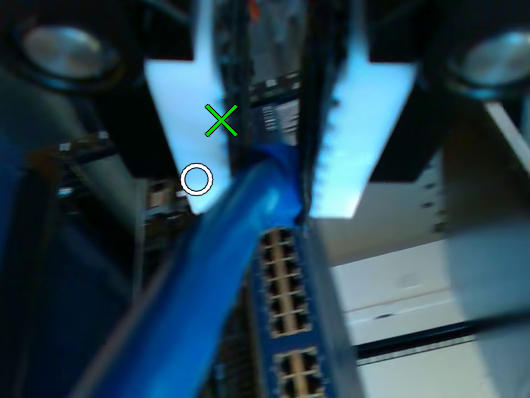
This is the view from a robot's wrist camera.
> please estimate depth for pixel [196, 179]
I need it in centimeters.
9.4
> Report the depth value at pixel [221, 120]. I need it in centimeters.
7.7
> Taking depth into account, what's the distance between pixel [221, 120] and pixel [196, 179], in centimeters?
2.0
